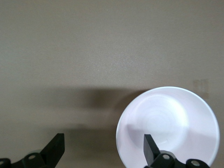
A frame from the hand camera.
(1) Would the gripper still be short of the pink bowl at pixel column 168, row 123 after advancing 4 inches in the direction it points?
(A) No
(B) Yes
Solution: (A) No
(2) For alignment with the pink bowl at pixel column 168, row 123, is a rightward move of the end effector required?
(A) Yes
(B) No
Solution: (A) Yes
